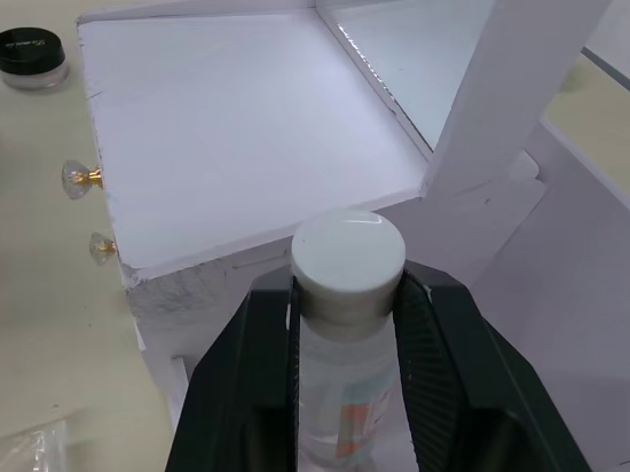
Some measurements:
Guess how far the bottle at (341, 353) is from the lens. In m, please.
0.104 metres.
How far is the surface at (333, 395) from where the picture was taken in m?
0.119 metres.
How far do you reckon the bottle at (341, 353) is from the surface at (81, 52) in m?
0.190 metres.
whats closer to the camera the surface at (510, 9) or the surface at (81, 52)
The surface at (510, 9).
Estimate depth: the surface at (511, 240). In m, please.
0.219 metres.
